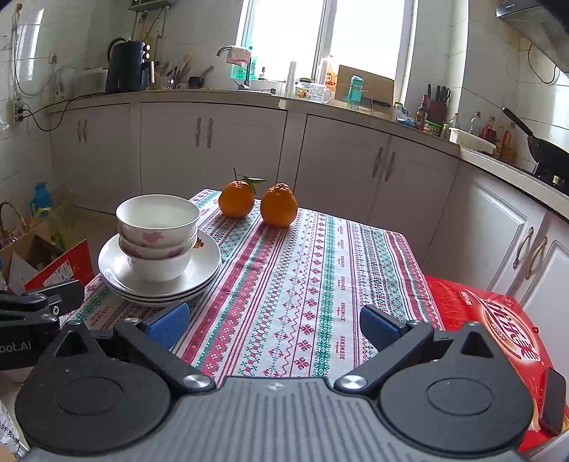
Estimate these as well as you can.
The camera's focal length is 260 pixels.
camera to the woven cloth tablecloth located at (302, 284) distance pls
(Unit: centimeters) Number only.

42.4

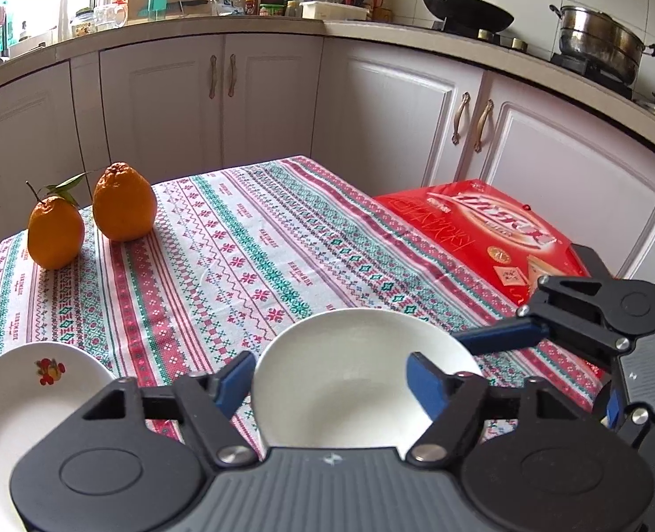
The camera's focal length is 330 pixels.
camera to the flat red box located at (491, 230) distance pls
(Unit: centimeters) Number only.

49.0

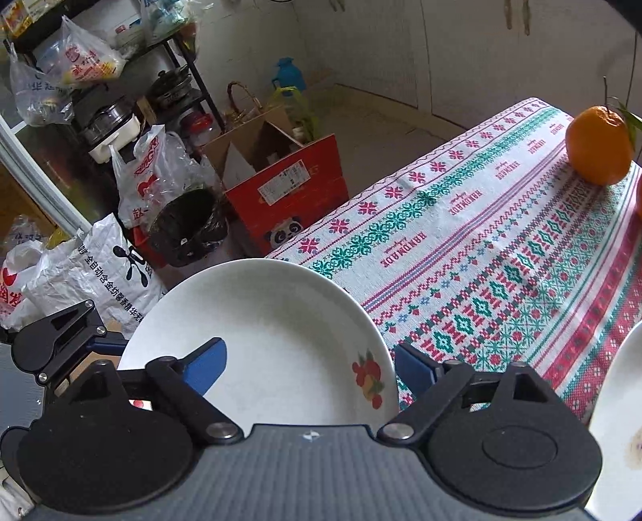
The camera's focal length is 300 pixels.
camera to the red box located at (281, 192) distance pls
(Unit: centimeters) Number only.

73.6

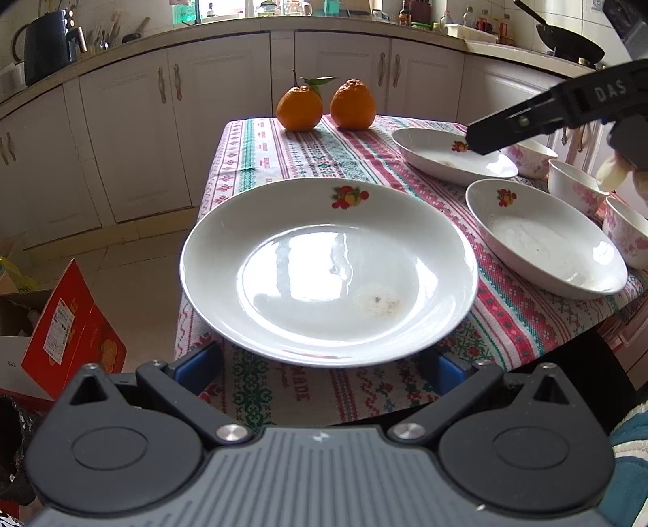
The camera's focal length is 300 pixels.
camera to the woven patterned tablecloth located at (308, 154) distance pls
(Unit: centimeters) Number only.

38.8

